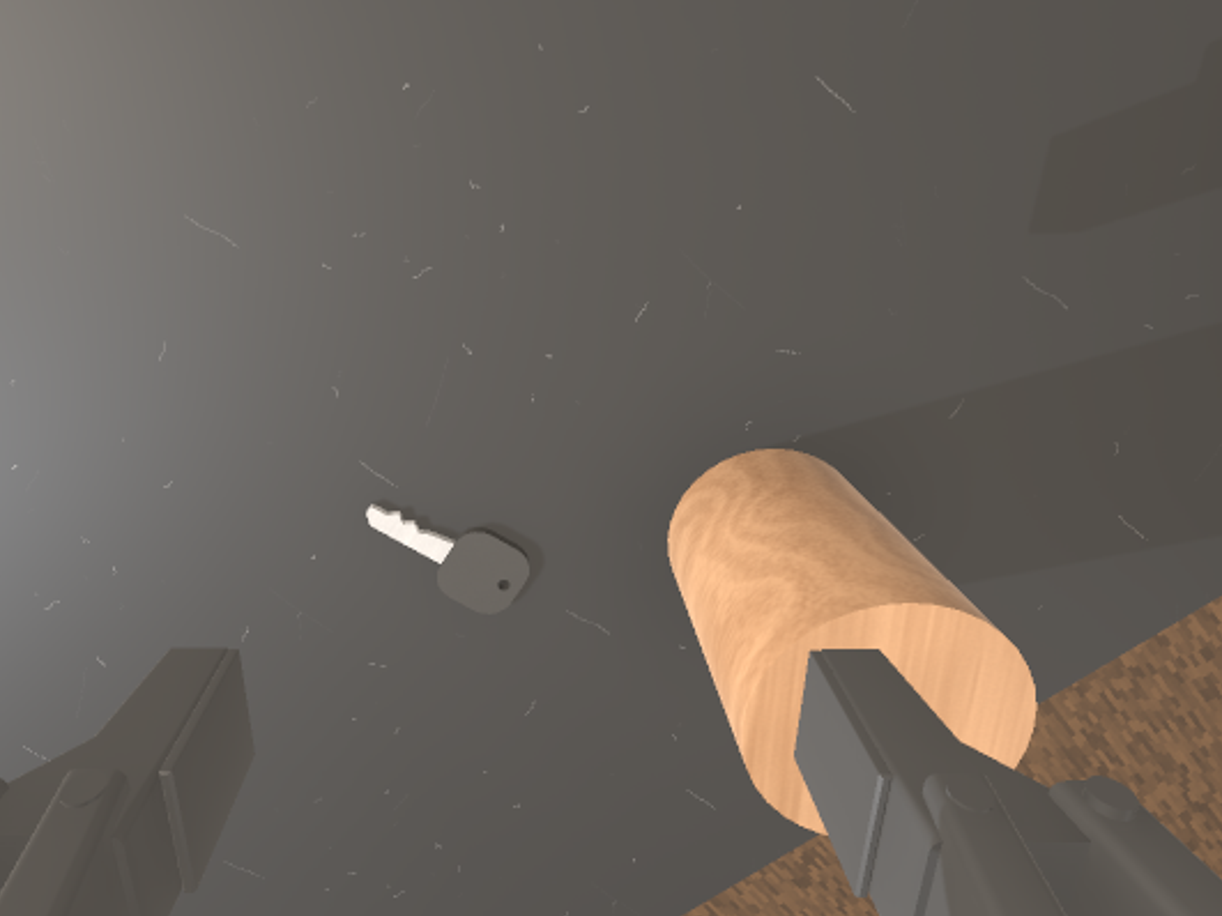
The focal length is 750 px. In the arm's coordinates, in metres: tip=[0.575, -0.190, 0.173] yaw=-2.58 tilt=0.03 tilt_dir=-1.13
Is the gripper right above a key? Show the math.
Key: at (463, 560)
Where the gripper would land: (520, 429)
Error right in the picture ≈ -0.018 m
Error up in the picture ≈ -0.042 m
Picture right, in the arm's axes = (cos(yaw), sin(yaw)) = (cos(-2.58), sin(-2.58)) = (-0.846, -0.533)
Picture up, in the arm's axes = (-sin(yaw), cos(yaw)) = (0.533, -0.846)
Move = error right * picture right + error up * picture up = -0.018 * (-0.846, -0.533) + (-0.042) * (0.533, -0.846) = (-0.007, 0.045) m
Target = tip + move = (0.575, -0.190) + (-0.007, 0.045) = (0.568, -0.145) m
Length of the move = sqrt((-0.007)^2 + 0.045^2) = 0.046 m
Lined up (within 0.02 m)? 0.046 >= 0.02, so no
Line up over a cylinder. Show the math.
Cylinder: at (818, 585)
Where the gripper would land: (520, 429)
Error right in the picture ≈ 0.063 m
Error up in the picture ≈ -0.009 m
Picture right, in the arm's axes = (cos(yaw), sin(yaw)) = (cos(-2.58), sin(-2.58)) = (-0.846, -0.533)
Picture up, in the arm's axes = (-sin(yaw), cos(yaw)) = (0.533, -0.846)
Move = error right * picture right + error up * picture up = 0.063 * (-0.846, -0.533) + (-0.009) * (0.533, -0.846) = (-0.058, -0.026) m
Target = tip + move = (0.575, -0.190) + (-0.058, -0.026) = (0.517, -0.216) m
Length of the move = sqrt((-0.058)^2 + (-0.026)^2) = 0.064 m
Lined up to begin with (within 0.02 m)? 0.064 >= 0.02, so no
